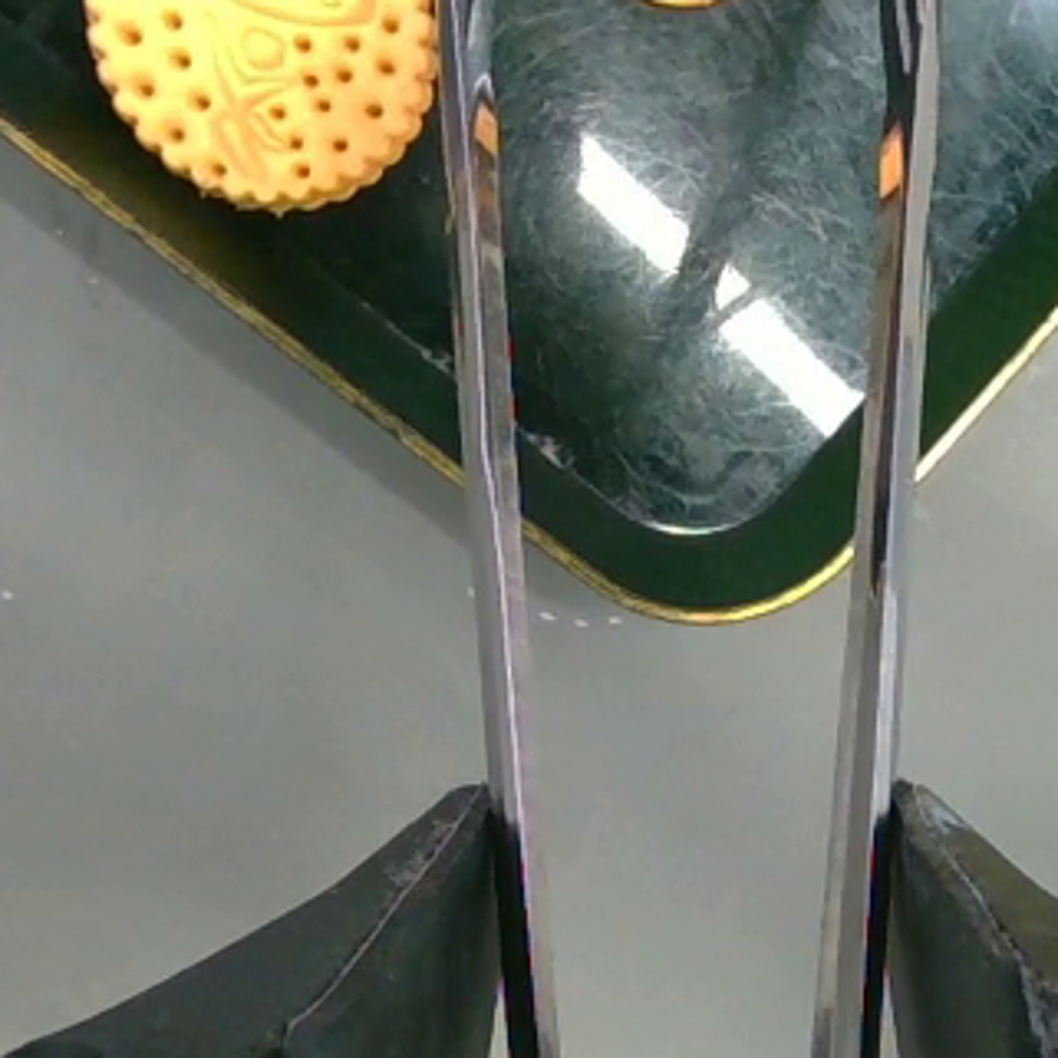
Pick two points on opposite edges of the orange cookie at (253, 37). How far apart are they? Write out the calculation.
Actual size ≈ 4.7 cm
Opposite edges: (90, 37), (433, 37)
Size in pixels = 433 - 90 = 343 px
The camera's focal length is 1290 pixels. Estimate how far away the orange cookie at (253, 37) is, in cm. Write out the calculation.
Depth = focal length × actual size / size in pixels = 1290 × 4.7 / 343 = 17.7 cm
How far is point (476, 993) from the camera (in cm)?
12.9
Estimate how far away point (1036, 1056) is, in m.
0.081
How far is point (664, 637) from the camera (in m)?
0.238
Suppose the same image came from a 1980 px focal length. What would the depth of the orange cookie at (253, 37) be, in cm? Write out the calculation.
Depth = focal length × actual size / size in pixels = 1980 × 4.7 / 343 = 27.1 cm
